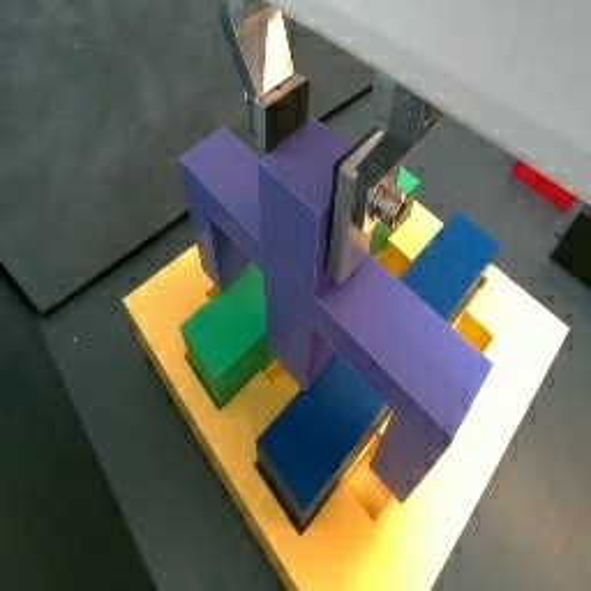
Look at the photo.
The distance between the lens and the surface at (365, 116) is 47.1 cm.
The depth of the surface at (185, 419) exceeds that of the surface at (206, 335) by 4.5 cm.
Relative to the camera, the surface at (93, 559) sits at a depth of 18.5 cm.
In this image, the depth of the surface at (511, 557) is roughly 23.8 cm.
